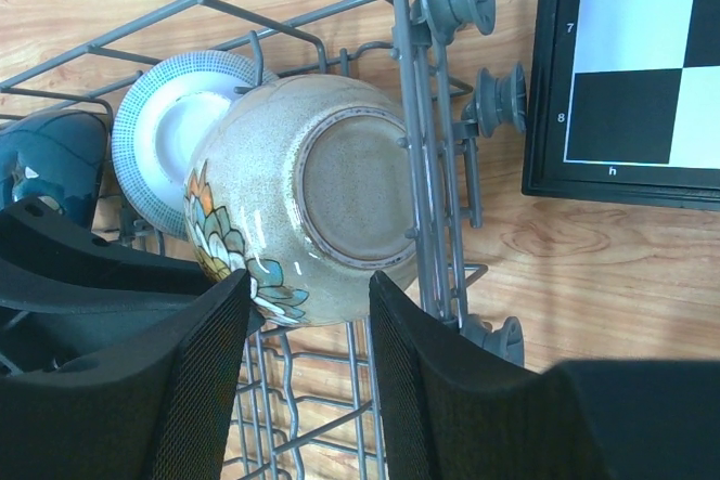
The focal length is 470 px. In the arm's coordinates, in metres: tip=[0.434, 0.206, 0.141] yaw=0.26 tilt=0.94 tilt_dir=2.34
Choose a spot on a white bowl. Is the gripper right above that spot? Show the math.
White bowl: pixel (180, 96)
Going straight down, the gripper lands at: (346, 267)
Error right in the picture ≈ -0.096 m
Error up in the picture ≈ 0.071 m
Picture right, in the arm's axes = (cos(yaw), sin(yaw)) = (cos(0.26), sin(0.26)) = (0.966, 0.257)
Picture up, in the arm's axes = (-sin(yaw), cos(yaw)) = (-0.257, 0.966)
Move = error right · picture right + error up · picture up = -0.096 · (0.966, 0.257) + 0.071 · (-0.257, 0.966) = (-0.111, 0.044) m
Goal = tip + move = (0.434, 0.206) + (-0.111, 0.044) = (0.323, 0.250) m
Length of the move = √((-0.111)² + 0.044²) = 0.119 m
Lined up (within 0.02 m)? 0.119 ≥ 0.02, so no
